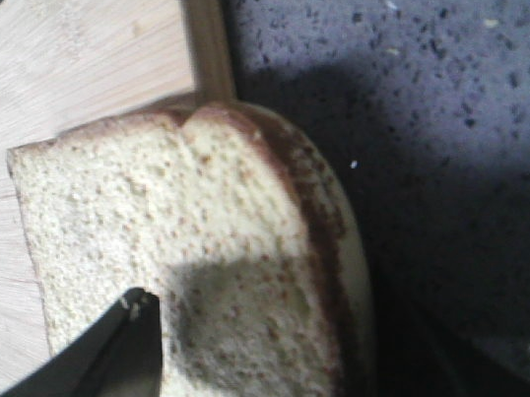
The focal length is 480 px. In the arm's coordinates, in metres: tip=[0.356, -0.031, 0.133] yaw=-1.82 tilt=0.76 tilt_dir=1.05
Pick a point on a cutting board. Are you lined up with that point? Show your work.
Cutting board: pixel (90, 41)
Going straight down, the gripper lands at: (262, 321)
Error right in the picture: about -0.090 m
Error up in the picture: about 0.075 m
Picture right, in the arm's axes = (cos(yaw), sin(yaw)) = (cos(-1.82), sin(-1.82)) = (-0.247, -0.969)
Picture up, in the arm's axes = (-sin(yaw), cos(yaw)) = (0.969, -0.247)
Move = error right * picture right + error up * picture up = -0.090 * (-0.247, -0.969) + 0.075 * (0.969, -0.247) = (0.095, 0.069) m
New position = tip + move = (0.356, -0.031) + (0.095, 0.069) = (0.451, 0.038) m
Length of the move = sqrt(0.095^2 + 0.069^2) = 0.117 m
Lined up (within 0.02 m)? 0.117 >= 0.02, so no
